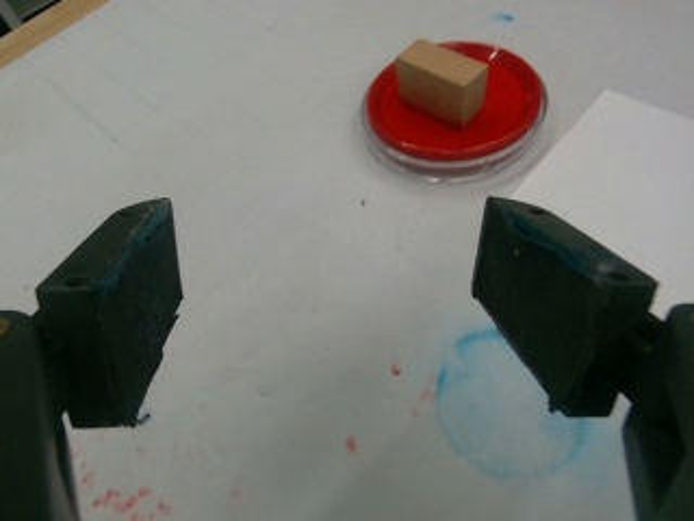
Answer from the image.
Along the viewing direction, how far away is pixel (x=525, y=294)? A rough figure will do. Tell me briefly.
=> It's about 10 cm away.
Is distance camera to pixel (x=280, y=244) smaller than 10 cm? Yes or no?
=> No.
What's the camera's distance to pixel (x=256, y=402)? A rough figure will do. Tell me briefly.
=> About 17 cm from the camera.
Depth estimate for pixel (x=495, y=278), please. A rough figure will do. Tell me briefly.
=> Estimated at 11 cm.
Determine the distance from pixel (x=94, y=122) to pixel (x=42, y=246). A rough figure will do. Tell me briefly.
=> I get 9 cm.
